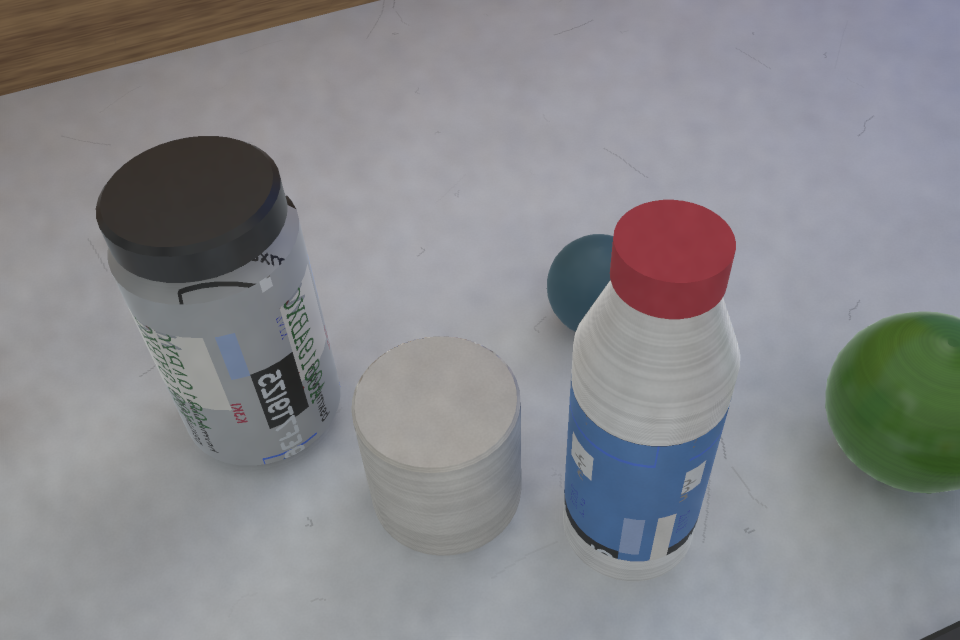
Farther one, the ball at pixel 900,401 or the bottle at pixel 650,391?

the ball

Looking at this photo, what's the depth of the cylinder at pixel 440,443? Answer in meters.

roughly 0.288 metres

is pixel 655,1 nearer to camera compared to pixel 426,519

no

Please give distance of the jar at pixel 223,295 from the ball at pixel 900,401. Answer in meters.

roughly 0.219 metres

